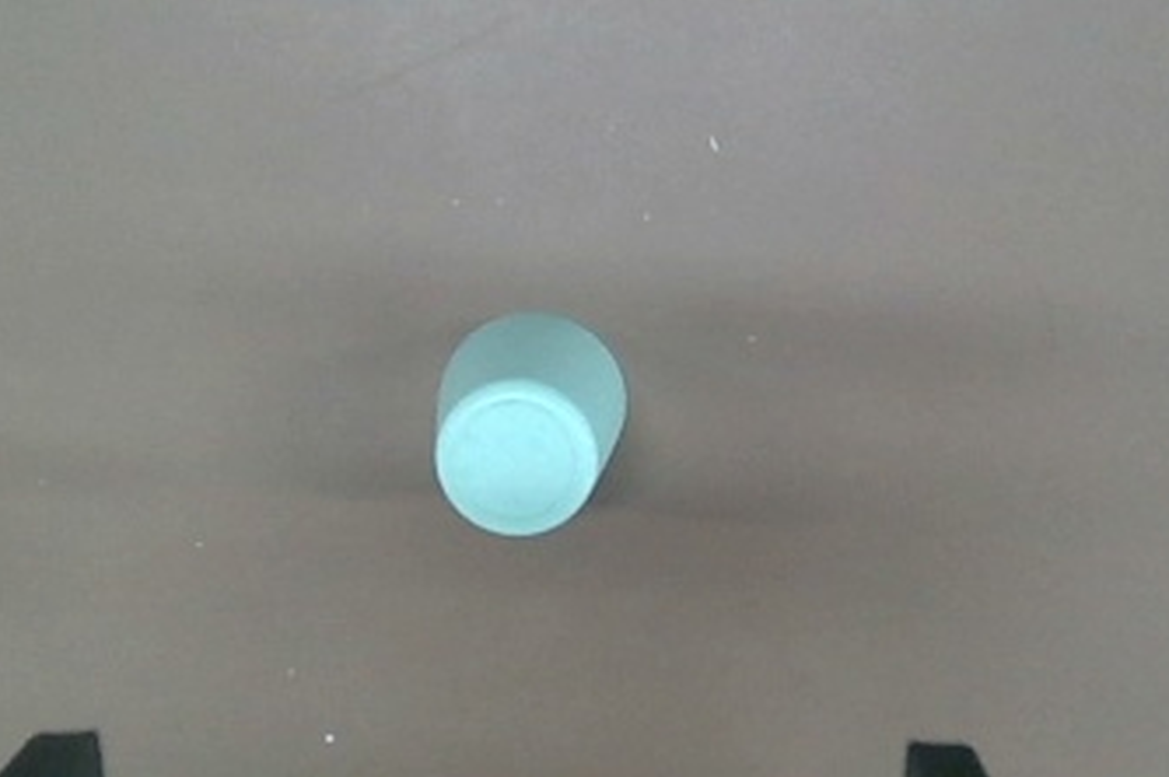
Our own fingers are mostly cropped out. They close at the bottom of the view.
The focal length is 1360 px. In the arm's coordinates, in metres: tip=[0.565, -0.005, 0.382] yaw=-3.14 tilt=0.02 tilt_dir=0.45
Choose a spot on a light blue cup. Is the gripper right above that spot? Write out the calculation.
Light blue cup: at (533, 400)
Where the gripper would land: (589, 309)
Offset right in the image: about -0.018 m
Offset up in the image: about -0.019 m
Image right, in the arm's axes = (cos(yaw), sin(yaw)) = (cos(-3.14), sin(-3.14)) = (-1.000, -0.002)
Image up, in the arm's axes = (-sin(yaw), cos(yaw)) = (0.002, -1.000)
Move = offset right * image right + offset up * image up = -0.018 * (-1.000, -0.002) + (-0.019) * (0.002, -1.000) = (0.018, 0.019) m
Target = tip + move = (0.565, -0.005) + (0.018, 0.019) = (0.583, 0.014) m
Distance to move = sqrt(0.018^2 + 0.019^2) = 0.026 m
Lined up (within 0.02 m)? 0.026 >= 0.02, so no
